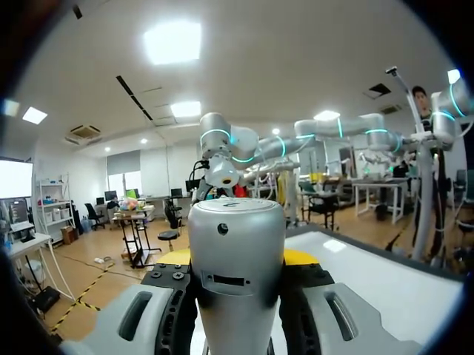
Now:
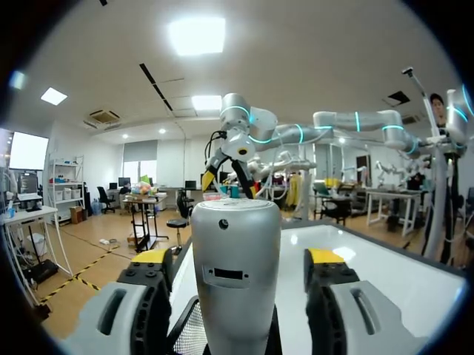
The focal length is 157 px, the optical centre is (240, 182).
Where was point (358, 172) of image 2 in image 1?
[343, 165]
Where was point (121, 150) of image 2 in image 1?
[105, 163]
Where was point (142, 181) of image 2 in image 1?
[129, 196]
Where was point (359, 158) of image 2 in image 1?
[342, 150]
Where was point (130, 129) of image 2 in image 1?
[112, 141]
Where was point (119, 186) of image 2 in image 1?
[106, 201]
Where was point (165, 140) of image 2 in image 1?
[147, 150]
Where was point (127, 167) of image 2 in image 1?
[112, 180]
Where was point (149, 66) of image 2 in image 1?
[126, 78]
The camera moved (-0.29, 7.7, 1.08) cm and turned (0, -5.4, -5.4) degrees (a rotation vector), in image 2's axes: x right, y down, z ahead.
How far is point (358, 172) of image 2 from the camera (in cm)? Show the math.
Match in image 1: (343, 165)
Lens distortion: too large to triangulate
Estimated depth ≈ 419.7 cm
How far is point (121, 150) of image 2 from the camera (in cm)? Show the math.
Match in image 1: (105, 163)
Lens distortion: too large to triangulate
Estimated depth ≈ 445.7 cm
